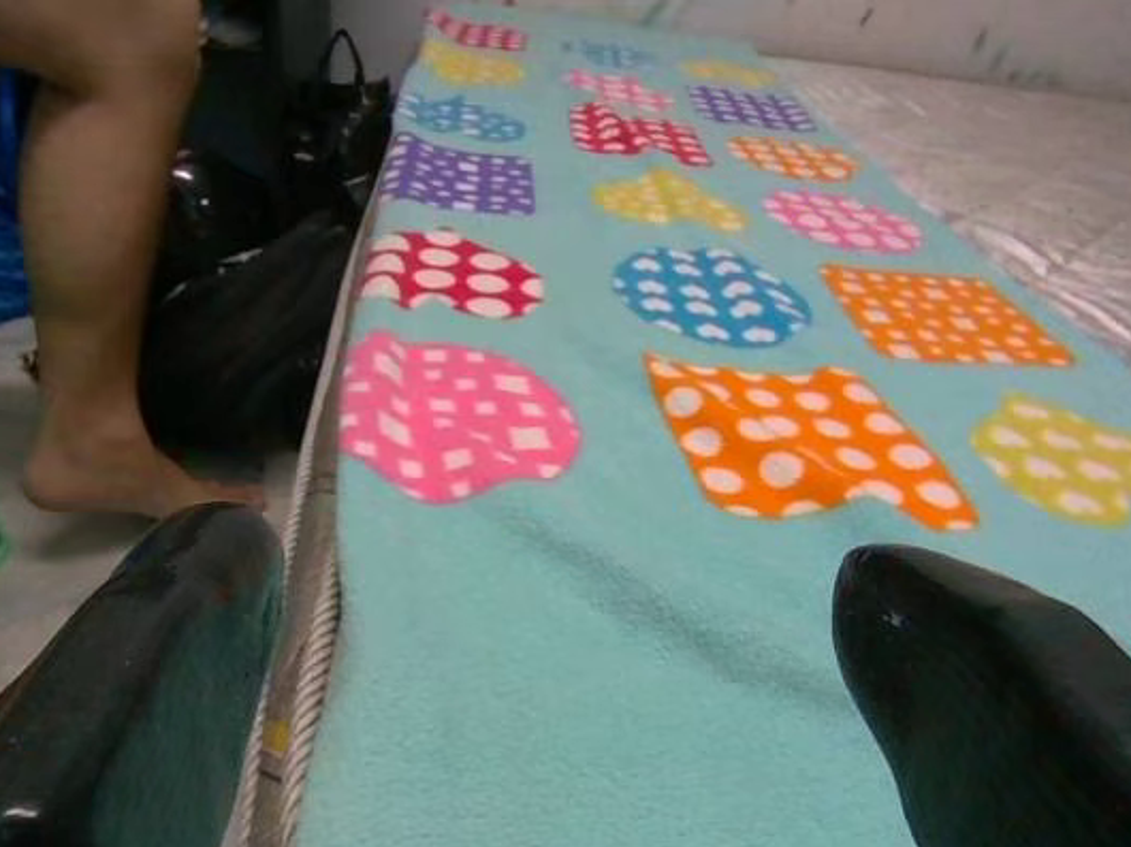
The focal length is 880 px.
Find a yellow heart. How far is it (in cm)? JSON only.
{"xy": [660, 197], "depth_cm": 70.9}
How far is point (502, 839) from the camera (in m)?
0.242
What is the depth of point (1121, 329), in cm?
61.9
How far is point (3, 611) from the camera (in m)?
0.829
